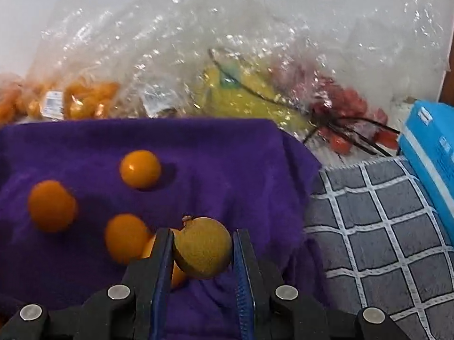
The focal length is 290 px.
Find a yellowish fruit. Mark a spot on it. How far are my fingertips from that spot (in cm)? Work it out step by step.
Where the fingertips would meet: pixel (205, 243), depth ~ 12.9 cm
Yellowish fruit: pixel (203, 247), depth ~ 11.0 cm
Ahead = object depth - fingertip depth = 11.0 - 12.9 = -1.9 cm
Right of the fingertips ~ -0.1 cm
Down from the fingertips ~ -0.4 cm
Total distance = sqrt(ahead**2 + right**2 + down**2) = sqrt((-1.9)**2 + (-0.1)**2 + (-0.4)**2) = 1.9 cm
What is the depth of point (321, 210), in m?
0.222
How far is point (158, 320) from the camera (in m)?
0.071
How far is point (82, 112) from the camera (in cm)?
33.6
